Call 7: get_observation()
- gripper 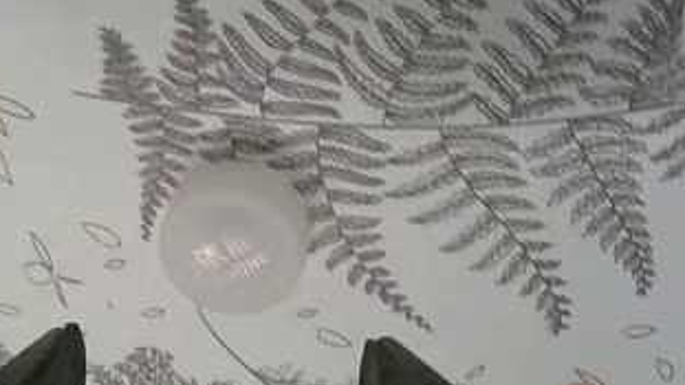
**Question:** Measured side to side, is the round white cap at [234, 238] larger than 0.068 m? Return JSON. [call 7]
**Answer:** {"result": false}

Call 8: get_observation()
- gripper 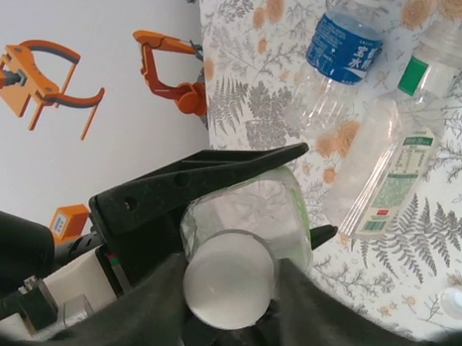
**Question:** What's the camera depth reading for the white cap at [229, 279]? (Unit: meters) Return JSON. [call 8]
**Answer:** {"result_m": 0.136}

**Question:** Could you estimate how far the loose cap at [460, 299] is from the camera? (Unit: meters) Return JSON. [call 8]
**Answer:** {"result_m": 0.349}

